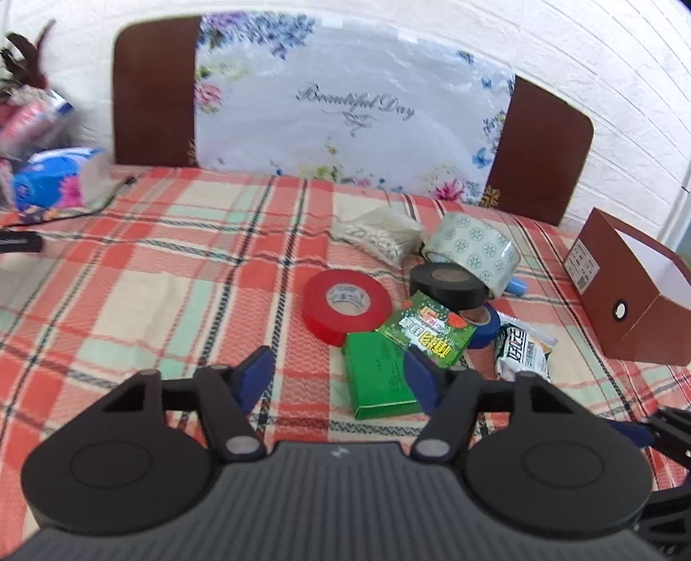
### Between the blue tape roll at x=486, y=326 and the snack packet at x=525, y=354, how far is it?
1.7 inches

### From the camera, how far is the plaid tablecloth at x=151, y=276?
9.9 inches

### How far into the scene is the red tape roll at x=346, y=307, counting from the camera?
9.8 inches

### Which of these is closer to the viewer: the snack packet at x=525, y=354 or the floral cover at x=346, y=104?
the snack packet

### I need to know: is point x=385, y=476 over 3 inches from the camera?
no

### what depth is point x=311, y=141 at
17.3 inches

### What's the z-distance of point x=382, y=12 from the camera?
13.2 inches

